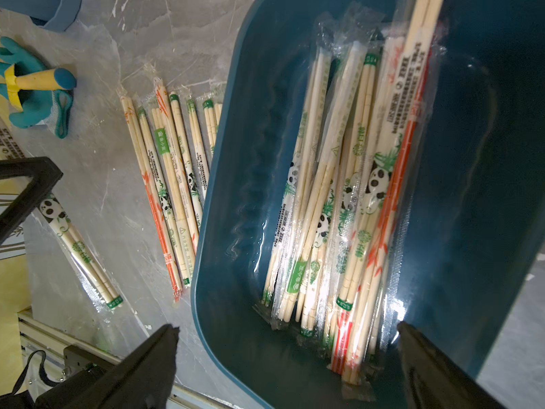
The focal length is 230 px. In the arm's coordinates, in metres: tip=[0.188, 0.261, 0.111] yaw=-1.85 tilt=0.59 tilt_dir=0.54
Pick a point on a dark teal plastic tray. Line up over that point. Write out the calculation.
Dark teal plastic tray: pixel (514, 122)
Spot straight below the gripper: (330, 270)
Gap right in the image: about 0.100 m
Gap up in the image: about 0.092 m
Image right, in the arm's axes = (cos(yaw), sin(yaw)) = (cos(-1.85), sin(-1.85)) = (-0.276, -0.961)
Image up, in the arm's axes = (-sin(yaw), cos(yaw)) = (0.961, -0.276)
Move = gap right * image right + gap up * image up = 0.100 * (-0.276, -0.961) + 0.092 * (0.961, -0.276) = (0.061, -0.121) m
Goal = tip + move = (0.188, 0.261) + (0.061, -0.121) = (0.249, 0.140) m
Distance to move = sqrt(0.061^2 + (-0.121)^2) = 0.136 m
Lined up before moving (within 0.02 m)? 0.136 >= 0.02, so no
